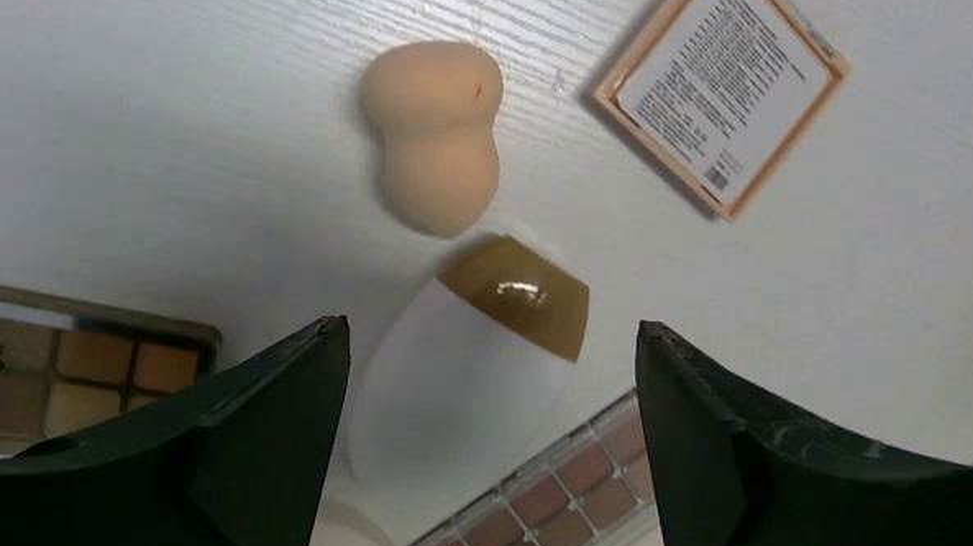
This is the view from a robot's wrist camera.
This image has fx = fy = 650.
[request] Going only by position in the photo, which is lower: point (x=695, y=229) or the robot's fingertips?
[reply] the robot's fingertips
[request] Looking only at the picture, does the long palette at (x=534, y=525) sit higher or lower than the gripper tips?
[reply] lower
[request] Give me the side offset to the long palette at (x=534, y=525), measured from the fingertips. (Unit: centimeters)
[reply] right by 1.4 cm
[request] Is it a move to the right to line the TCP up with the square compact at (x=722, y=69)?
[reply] yes
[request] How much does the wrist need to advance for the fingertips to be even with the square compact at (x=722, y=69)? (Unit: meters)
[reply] 0.102 m
